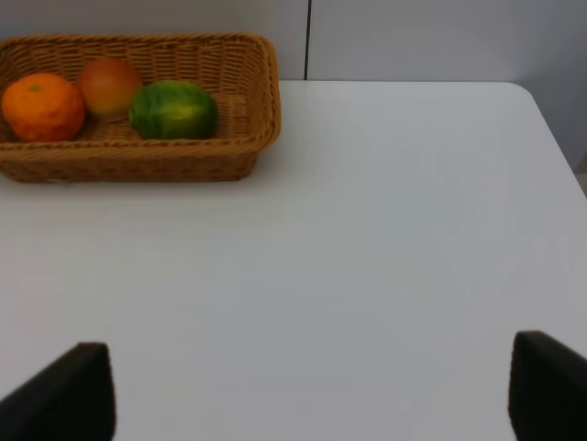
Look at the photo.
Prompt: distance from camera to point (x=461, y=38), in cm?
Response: 64.6cm.

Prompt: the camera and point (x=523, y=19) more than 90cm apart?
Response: No.

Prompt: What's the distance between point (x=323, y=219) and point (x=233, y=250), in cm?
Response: 9.1cm.

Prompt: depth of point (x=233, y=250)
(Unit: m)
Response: 0.486m.

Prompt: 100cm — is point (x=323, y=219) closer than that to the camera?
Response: Yes.

